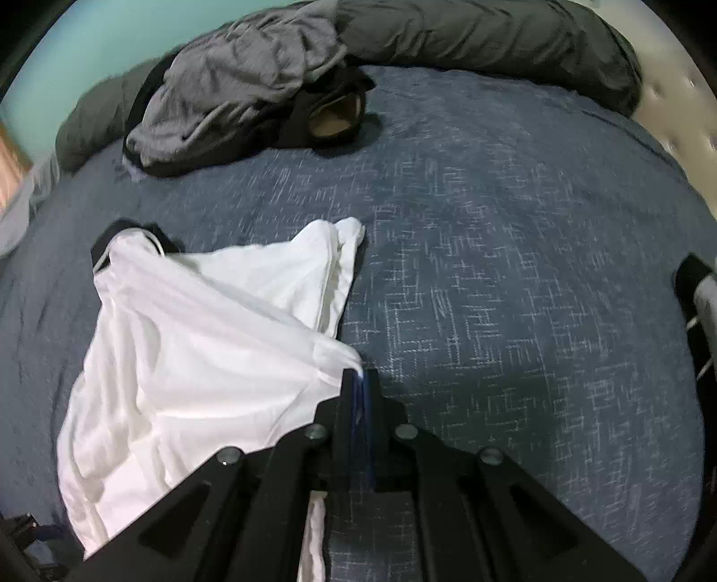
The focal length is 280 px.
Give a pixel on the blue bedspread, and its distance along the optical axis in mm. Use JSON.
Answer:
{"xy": [515, 278], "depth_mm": 156}

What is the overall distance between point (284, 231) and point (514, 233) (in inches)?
6.73

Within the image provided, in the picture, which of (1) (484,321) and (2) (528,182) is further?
(2) (528,182)

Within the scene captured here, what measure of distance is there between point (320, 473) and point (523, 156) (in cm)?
31.7

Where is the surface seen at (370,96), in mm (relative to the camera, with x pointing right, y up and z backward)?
(16, 303, -310)

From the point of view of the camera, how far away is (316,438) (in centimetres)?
7.3

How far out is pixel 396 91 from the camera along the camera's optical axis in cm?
31.7

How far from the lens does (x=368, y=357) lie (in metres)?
0.142

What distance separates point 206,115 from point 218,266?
0.263 m

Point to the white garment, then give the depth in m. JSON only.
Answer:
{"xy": [188, 349], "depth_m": 0.140}

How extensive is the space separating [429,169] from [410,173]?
2.1 cm

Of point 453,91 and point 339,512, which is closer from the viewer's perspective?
point 339,512

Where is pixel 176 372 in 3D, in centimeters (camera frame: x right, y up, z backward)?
(-10.9, -3.9, -13.3)

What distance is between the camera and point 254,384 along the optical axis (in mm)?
128

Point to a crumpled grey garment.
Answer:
[237, 75]

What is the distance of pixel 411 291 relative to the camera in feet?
0.522

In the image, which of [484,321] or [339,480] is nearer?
[339,480]

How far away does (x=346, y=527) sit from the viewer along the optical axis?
0.332 ft

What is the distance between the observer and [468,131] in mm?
246

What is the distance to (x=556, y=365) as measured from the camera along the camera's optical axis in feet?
0.414
